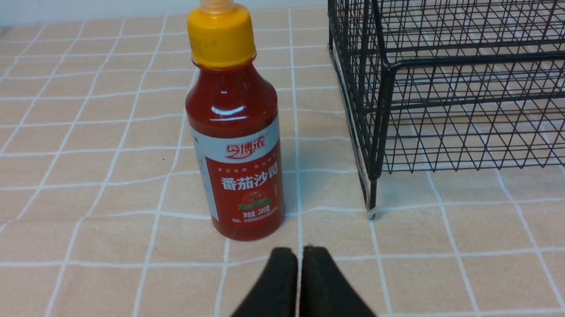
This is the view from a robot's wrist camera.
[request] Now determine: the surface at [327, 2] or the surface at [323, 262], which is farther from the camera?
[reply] the surface at [327, 2]
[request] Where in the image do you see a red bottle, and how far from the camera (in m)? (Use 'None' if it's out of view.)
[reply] [237, 151], 0.248 m
